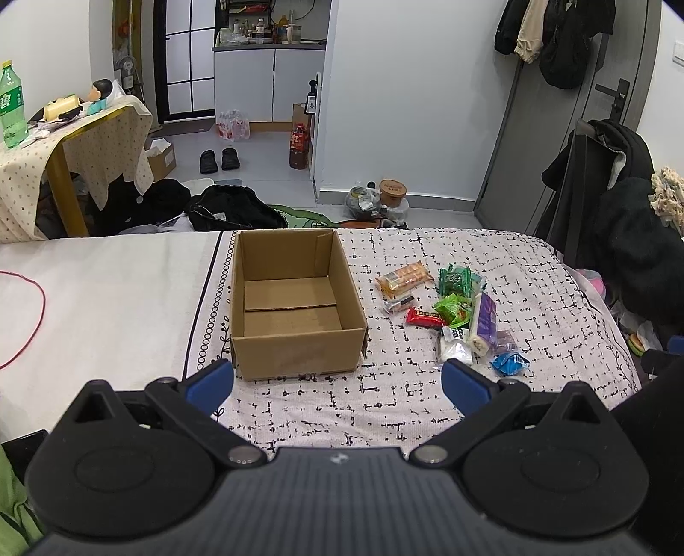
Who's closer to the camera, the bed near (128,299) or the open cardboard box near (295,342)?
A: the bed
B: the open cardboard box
B: the open cardboard box
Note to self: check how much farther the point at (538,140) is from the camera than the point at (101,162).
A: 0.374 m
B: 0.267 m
B: 0.267 m
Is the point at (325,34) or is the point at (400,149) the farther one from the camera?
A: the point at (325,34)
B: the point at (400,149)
A: the point at (325,34)
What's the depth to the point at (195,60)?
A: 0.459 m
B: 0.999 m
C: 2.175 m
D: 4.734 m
C: 2.175 m
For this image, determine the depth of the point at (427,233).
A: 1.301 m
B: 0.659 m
B: 0.659 m
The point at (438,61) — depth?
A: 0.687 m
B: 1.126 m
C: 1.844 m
B: 1.126 m
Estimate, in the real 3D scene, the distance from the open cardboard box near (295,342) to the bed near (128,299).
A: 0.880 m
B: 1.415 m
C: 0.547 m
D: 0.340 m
D: 0.340 m
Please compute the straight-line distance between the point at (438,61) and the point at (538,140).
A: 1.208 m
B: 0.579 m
B: 0.579 m
